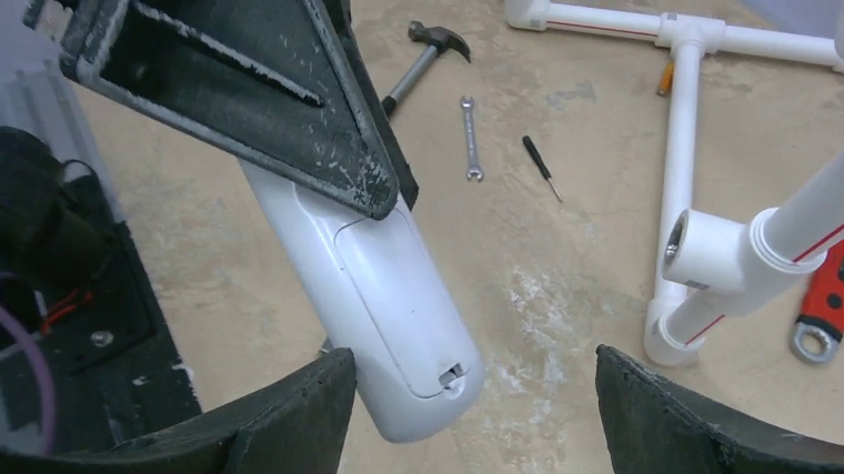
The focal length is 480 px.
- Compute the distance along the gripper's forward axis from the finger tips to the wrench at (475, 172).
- 30.3 centimeters or so.
